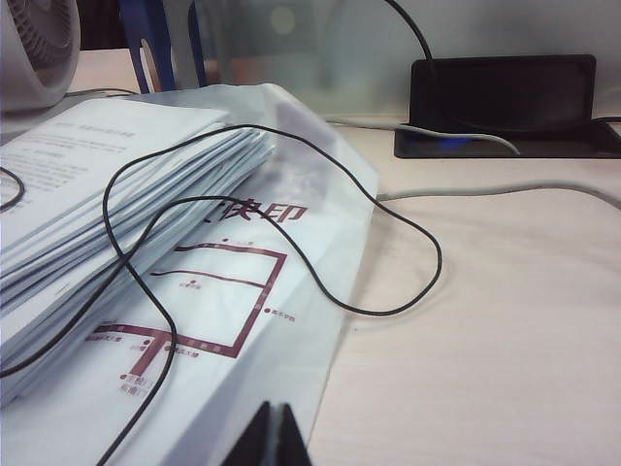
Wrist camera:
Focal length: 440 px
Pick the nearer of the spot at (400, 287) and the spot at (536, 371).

The spot at (536, 371).

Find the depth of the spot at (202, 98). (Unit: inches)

19.1 inches.

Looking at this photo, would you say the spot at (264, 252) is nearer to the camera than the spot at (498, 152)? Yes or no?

Yes.

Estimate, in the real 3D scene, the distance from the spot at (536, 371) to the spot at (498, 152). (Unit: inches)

12.4 inches.

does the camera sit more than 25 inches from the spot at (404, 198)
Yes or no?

No.

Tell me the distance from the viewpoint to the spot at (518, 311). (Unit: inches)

11.9 inches.

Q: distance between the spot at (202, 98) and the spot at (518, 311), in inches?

14.9 inches.

